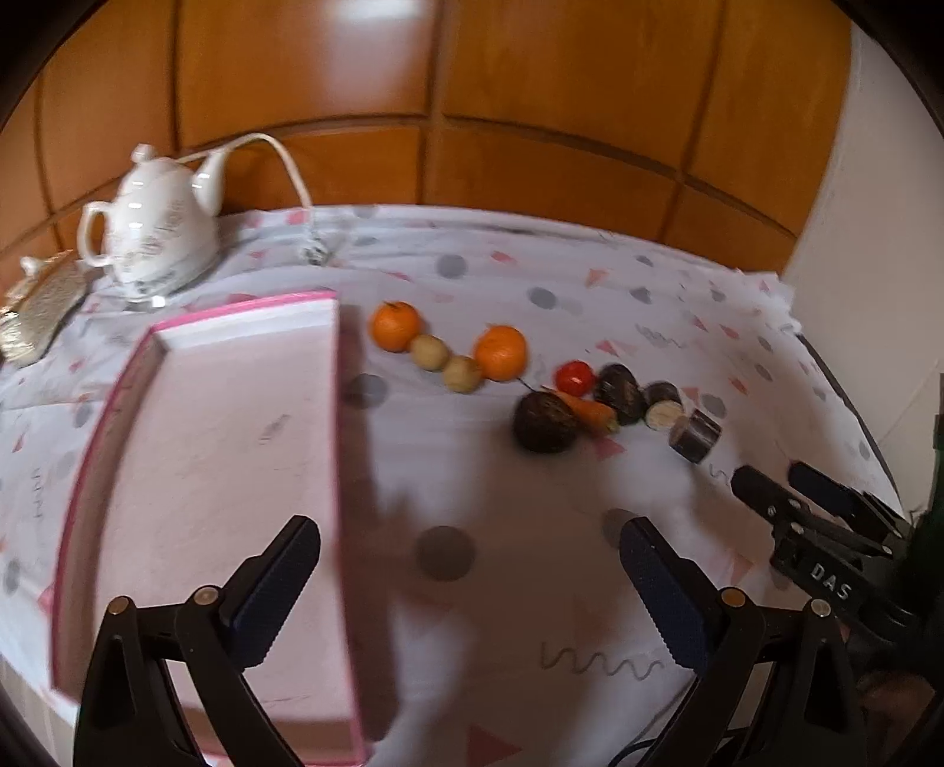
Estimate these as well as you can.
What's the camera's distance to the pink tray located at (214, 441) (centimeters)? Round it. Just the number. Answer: 19
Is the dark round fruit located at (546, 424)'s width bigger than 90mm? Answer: No.
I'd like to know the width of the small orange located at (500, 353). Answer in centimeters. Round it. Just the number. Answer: 4
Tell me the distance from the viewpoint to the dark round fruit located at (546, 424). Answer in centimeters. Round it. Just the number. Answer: 22
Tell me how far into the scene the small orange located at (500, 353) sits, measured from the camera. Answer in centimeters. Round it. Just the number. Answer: 25
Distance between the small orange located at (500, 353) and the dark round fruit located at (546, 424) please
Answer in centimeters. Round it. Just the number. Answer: 6
